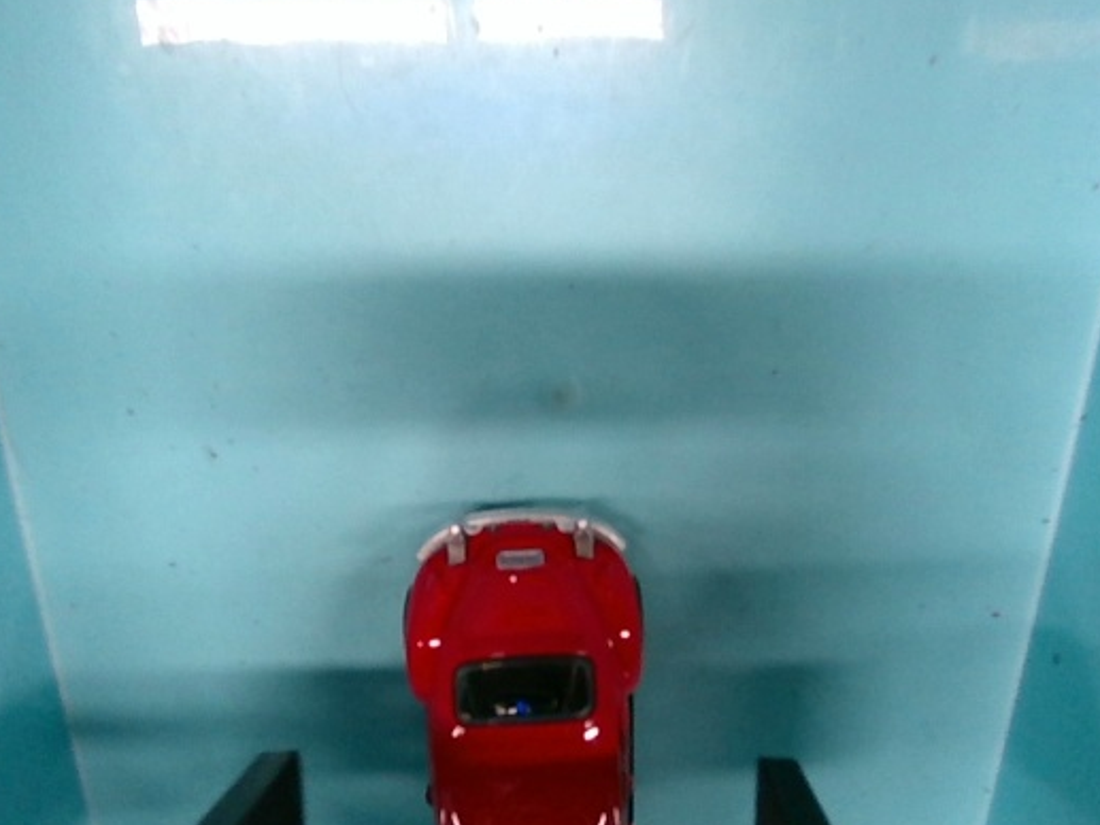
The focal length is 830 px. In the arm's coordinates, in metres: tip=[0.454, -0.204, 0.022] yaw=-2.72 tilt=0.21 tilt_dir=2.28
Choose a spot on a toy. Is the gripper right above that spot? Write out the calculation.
Toy: pixel (526, 755)
Going straight down, the gripper lands at: (536, 783)
Gap right in the image: about -0.001 m
Gap up in the image: about 0.019 m
Image right, in the arm's axes = (cos(yaw), sin(yaw)) = (cos(-2.72), sin(-2.72)) = (-0.912, -0.409)
Image up, in the arm's axes = (-sin(yaw), cos(yaw)) = (0.409, -0.912)
Move = gap right * image right + gap up * image up = -0.001 * (-0.912, -0.409) + 0.019 * (0.409, -0.912) = (0.009, -0.017) m
Goal = tip + move = (0.454, -0.204) + (0.009, -0.017) = (0.463, -0.221) m
Length of the move = sqrt(0.009^2 + (-0.017)^2) = 0.019 m
Lined up (within 0.02 m)? 0.019 < 0.02, so yes
